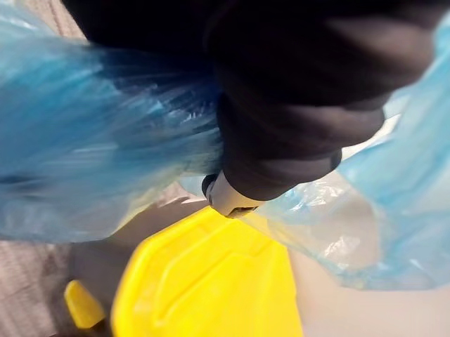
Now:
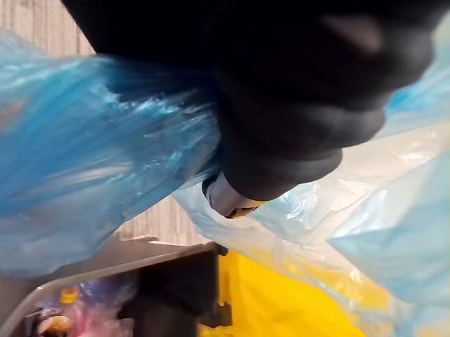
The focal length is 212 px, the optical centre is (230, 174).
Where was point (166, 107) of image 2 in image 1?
moved
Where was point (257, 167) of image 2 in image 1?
on the gripper
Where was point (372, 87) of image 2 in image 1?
on the gripper
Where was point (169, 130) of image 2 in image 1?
moved
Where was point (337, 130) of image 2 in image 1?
on the gripper
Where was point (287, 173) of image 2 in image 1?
on the gripper
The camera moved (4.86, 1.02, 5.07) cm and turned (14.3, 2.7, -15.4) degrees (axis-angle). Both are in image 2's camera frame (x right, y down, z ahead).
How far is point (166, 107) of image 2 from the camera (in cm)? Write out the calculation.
In image 1: it moved, so can't triangulate
Depth by eye ≈ 7.7 cm
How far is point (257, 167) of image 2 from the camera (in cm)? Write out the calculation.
In image 1: it moves with the camera, so can't triangulate
Depth by eye ≈ 7.6 cm
